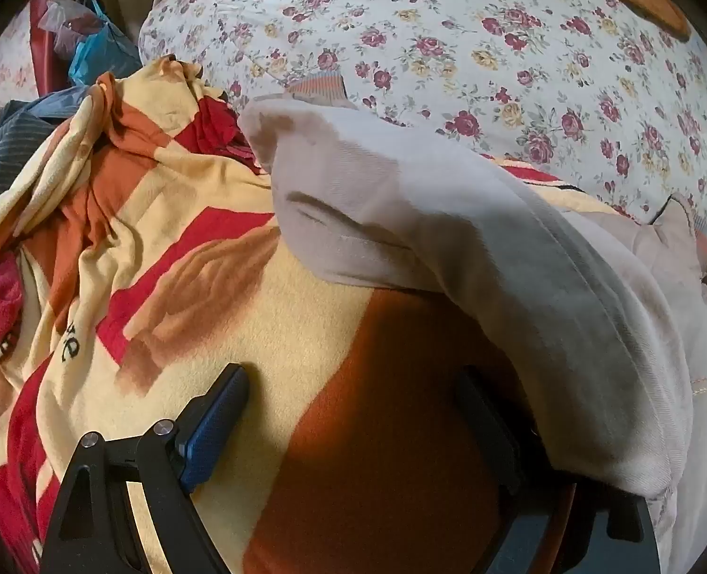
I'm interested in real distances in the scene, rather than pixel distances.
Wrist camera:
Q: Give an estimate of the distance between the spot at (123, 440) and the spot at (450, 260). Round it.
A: Straight line: 10 centimeters.
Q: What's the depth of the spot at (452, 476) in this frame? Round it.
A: 8 centimeters.
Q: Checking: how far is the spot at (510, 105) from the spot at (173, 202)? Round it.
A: It's about 33 centimeters.
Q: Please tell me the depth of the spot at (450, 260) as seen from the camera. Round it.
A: It's roughly 5 centimeters from the lens.
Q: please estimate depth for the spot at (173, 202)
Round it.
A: It's 23 centimeters away.
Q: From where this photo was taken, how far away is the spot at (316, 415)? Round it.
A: Maybe 10 centimeters.
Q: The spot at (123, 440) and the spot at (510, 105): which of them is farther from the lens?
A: The spot at (510, 105), it's more distant.
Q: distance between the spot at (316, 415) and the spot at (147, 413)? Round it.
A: 8 centimeters or so.
